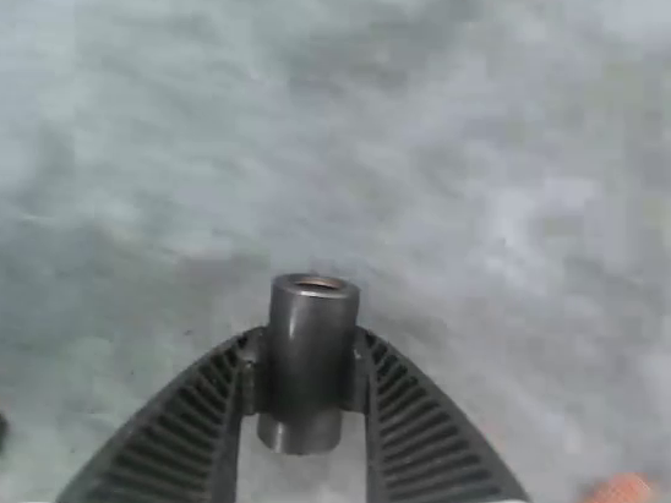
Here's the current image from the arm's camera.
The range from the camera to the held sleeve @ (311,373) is 11.2 centimetres.
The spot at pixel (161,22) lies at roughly 11.8 centimetres from the camera.
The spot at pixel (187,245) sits 12.7 centimetres from the camera.
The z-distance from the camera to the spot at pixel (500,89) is 11.8 centimetres.
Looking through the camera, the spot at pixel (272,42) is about 11.8 centimetres away.
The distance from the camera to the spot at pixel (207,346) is 13.2 centimetres.
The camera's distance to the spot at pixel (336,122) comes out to 12.1 centimetres.
